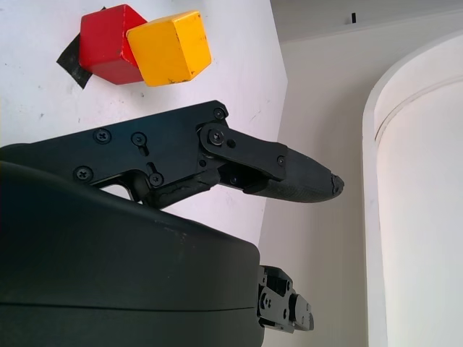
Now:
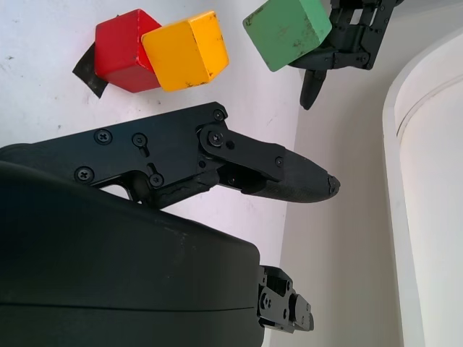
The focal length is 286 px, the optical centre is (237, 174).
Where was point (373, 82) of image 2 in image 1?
[355, 82]
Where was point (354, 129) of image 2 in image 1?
[336, 130]
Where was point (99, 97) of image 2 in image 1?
[83, 87]
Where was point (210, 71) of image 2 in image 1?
[192, 69]
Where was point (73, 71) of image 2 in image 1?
[57, 61]
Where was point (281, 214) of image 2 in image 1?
[260, 209]
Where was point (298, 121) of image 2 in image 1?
[282, 119]
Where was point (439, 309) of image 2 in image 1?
[403, 302]
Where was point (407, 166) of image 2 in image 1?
[383, 168]
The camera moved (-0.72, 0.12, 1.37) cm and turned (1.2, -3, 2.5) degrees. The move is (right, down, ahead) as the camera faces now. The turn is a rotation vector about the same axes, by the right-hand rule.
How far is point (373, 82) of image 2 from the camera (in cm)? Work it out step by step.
Match in image 1: (355, 82)
Lens distortion: small
Corrected for the turn = (355, 82) rotated by (-1.2, 3, -2.5) degrees = (368, 81)
Parallax in x = 368 - 373 = -5 px, too small to triangulate
Depth by eye ~ 93.7 cm
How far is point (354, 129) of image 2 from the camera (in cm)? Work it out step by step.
Match in image 1: (336, 130)
Lens distortion: small
Corrected for the turn = (336, 130) rotated by (-1.2, 3, -2.5) degrees = (351, 131)
Parallax in x = 351 - 354 = -3 px, too small to triangulate
Depth by eye ~ 86.0 cm
